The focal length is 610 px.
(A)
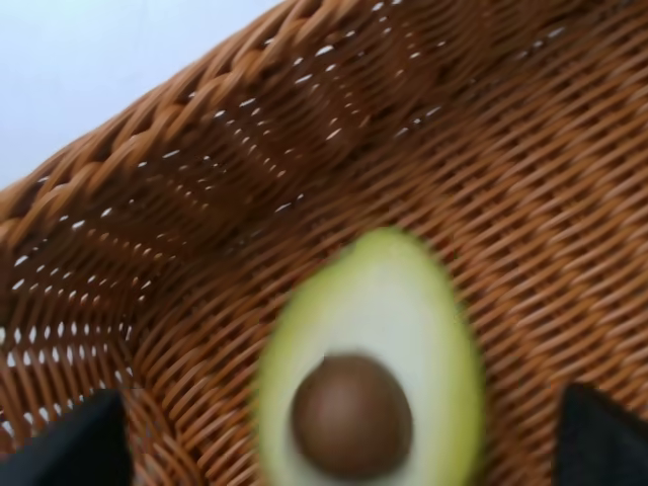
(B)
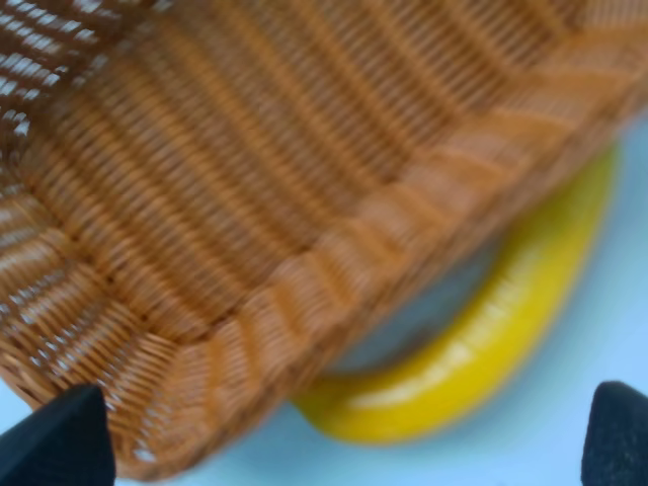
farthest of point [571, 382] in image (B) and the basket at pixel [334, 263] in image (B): point [571, 382] in image (B)
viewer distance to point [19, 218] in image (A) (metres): 0.168
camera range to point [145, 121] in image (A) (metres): 0.171
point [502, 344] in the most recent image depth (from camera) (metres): 0.256
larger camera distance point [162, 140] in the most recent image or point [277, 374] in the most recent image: point [162, 140] in the most recent image
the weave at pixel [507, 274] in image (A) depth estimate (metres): 0.210
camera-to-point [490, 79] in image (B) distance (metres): 0.261
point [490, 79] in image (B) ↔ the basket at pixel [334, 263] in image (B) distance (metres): 0.103
